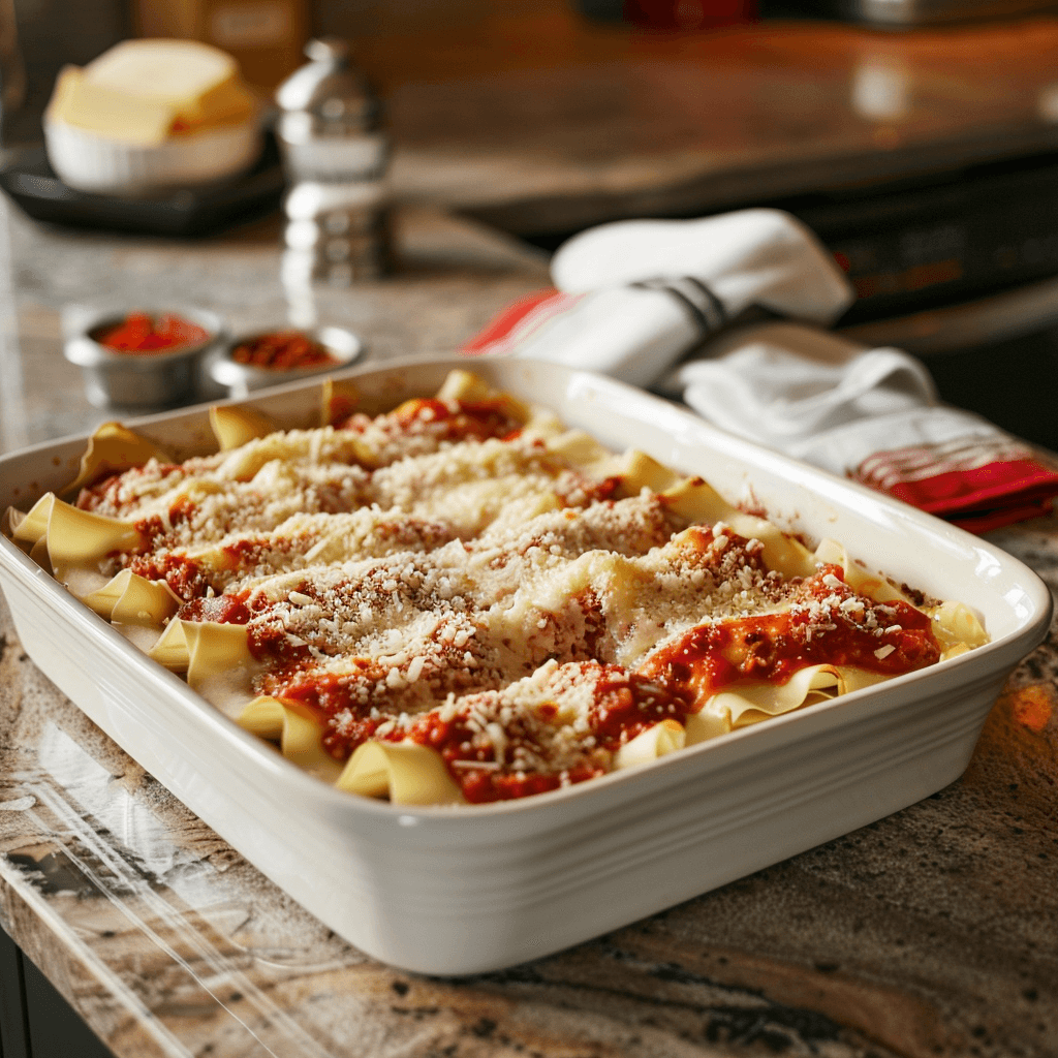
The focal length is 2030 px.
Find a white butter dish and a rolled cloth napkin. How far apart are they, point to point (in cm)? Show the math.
White butter dish: at (148, 162), depth ~ 114.4 cm
Rolled cloth napkin: at (666, 292), depth ~ 97.9 cm
Difference across the image ~ 29.5 cm
Depth difference = 114.4 - 97.9 = 16.5 cm
Distance = sqrt(difference across the image**2 + depth difference**2) = sqrt(29.5**2 + 16.5**2) = 33.8 cm
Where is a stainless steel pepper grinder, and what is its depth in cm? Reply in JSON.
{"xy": [334, 170], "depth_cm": 111.9}
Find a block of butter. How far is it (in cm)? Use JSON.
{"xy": [151, 91], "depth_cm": 114.9}
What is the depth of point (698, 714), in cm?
69.5
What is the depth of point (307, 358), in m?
0.972
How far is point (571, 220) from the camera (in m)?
1.302
